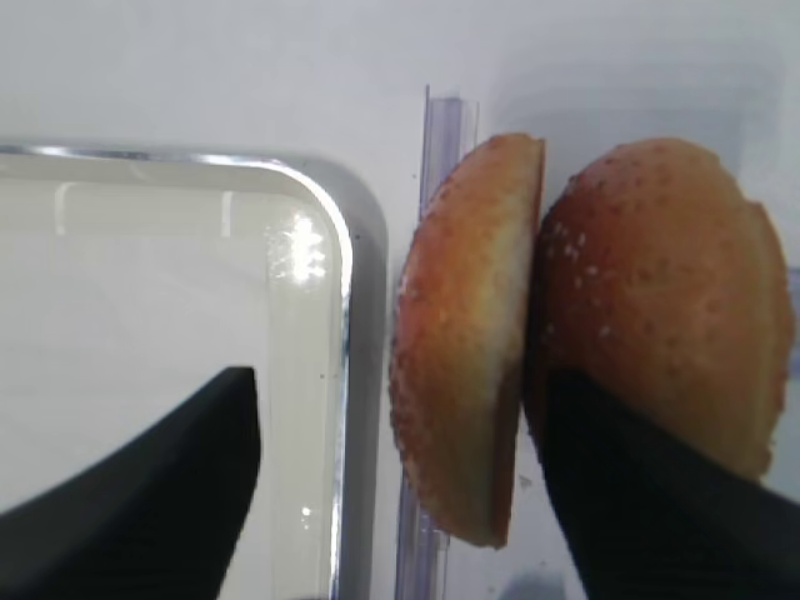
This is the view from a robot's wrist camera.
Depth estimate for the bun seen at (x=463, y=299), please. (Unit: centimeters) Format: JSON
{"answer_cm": 10.5}
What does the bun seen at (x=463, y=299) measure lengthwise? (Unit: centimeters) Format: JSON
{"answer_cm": 7.8}
